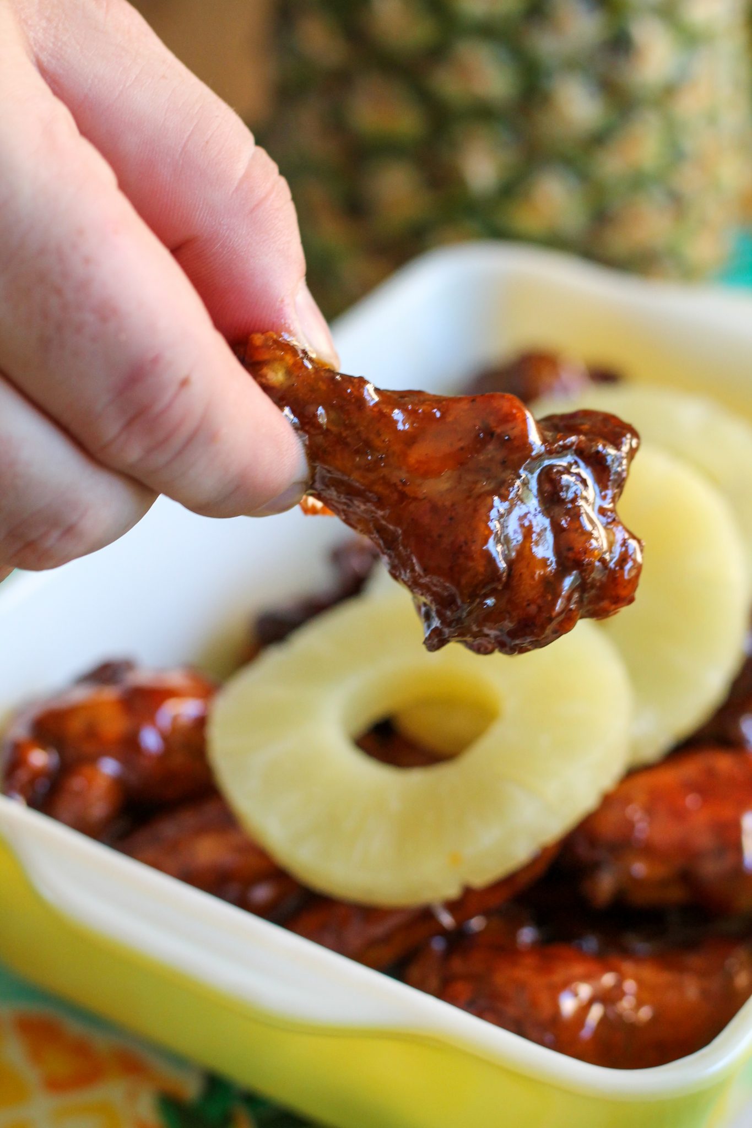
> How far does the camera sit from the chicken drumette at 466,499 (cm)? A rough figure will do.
28
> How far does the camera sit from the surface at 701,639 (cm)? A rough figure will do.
40
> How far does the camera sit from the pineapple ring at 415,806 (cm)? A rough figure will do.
36
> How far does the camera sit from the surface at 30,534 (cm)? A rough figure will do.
27
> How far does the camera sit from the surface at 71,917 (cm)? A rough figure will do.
34
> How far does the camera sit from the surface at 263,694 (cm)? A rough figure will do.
39
